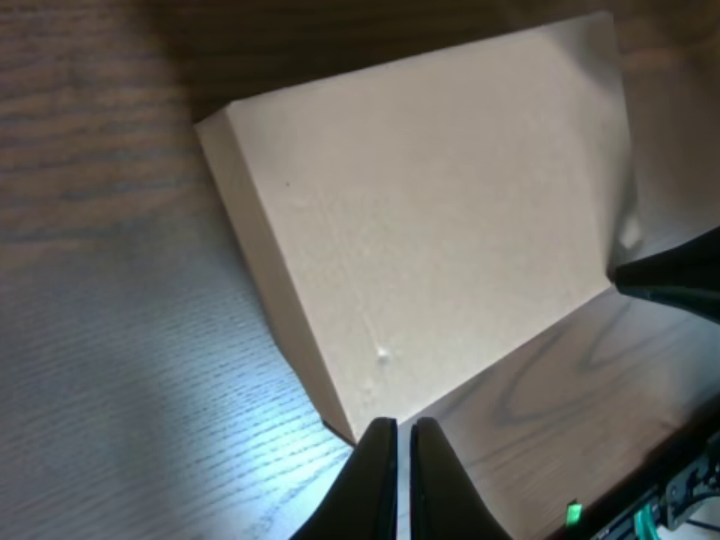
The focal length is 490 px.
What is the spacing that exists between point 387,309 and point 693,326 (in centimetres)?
43.7

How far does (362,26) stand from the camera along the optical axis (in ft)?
0.92

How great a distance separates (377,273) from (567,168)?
11.0 cm

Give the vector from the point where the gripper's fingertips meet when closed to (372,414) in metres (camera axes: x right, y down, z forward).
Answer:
(-0.002, 0.027, 0.109)

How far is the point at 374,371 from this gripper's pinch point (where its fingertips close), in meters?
0.10

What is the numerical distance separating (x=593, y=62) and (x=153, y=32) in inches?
8.34

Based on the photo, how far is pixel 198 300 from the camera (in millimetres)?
273

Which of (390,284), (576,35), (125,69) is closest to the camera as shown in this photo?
(390,284)

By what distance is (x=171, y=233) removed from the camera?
26.1 cm

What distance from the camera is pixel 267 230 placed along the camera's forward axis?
0.586 feet

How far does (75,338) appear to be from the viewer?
0.828 feet

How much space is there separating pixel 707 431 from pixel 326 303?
532mm

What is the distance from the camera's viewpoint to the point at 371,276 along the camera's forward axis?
193 mm

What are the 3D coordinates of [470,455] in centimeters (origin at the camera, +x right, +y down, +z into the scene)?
(8.7, 14.6, 37.7)

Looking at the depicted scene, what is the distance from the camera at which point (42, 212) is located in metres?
0.24

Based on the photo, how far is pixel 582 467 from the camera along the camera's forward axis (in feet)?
1.44

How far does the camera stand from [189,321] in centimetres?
27.3

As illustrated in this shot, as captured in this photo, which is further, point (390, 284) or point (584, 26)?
point (584, 26)

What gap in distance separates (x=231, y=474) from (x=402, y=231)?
0.20 meters

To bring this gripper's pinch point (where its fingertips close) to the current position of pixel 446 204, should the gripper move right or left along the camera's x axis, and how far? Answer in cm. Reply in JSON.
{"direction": "right", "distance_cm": 2.9}

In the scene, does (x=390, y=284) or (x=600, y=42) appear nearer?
(x=390, y=284)

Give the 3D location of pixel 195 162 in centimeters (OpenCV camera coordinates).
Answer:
(-8.4, -5.5, 25.9)

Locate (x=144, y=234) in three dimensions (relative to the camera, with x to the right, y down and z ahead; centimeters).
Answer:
(-10.8, -1.8, 25.6)

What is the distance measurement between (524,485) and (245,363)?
0.28 m

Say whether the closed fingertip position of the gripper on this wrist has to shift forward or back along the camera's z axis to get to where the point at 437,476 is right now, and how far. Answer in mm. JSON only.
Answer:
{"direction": "back", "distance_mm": 26}

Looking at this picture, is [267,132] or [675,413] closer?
[267,132]

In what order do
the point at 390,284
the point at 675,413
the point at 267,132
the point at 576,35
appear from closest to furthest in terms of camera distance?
the point at 267,132 → the point at 390,284 → the point at 576,35 → the point at 675,413
